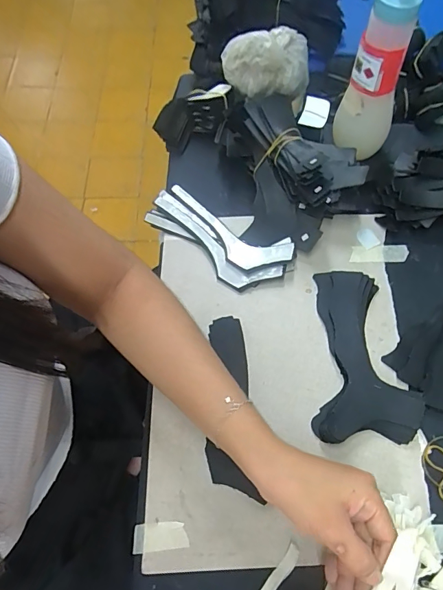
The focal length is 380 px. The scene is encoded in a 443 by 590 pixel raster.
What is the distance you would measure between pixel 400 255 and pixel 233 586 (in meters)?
0.401

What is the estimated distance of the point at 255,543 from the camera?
12.62 inches

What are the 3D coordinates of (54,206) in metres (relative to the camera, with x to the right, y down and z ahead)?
(-0.116, -0.059, 0.301)

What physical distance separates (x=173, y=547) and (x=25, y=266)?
266 mm

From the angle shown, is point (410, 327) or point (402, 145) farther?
point (402, 145)

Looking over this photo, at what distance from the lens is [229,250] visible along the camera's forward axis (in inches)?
18.31

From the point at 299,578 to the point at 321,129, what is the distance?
49.6 centimetres

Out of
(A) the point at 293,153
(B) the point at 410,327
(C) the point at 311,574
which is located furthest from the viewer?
(A) the point at 293,153

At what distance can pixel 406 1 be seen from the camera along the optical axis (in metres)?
0.397

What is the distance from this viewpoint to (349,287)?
0.429 meters

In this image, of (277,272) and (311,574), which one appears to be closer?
(311,574)

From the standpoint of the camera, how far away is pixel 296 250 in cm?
46.0

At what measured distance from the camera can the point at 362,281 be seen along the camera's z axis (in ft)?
1.408

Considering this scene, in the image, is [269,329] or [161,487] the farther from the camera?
[269,329]

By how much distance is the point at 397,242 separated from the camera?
0.467 metres

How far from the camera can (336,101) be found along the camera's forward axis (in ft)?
2.096

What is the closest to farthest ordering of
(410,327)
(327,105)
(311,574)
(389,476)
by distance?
(311,574) → (389,476) → (410,327) → (327,105)

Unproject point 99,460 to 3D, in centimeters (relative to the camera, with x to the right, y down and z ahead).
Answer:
(-13.4, 18.7, 42.5)

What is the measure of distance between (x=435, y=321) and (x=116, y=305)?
13.17 inches

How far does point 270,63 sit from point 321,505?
1.758 ft

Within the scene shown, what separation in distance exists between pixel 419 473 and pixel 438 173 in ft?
1.095

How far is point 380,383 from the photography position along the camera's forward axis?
0.370m

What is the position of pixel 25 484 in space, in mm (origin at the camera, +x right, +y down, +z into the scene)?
(-131, 130, 261)
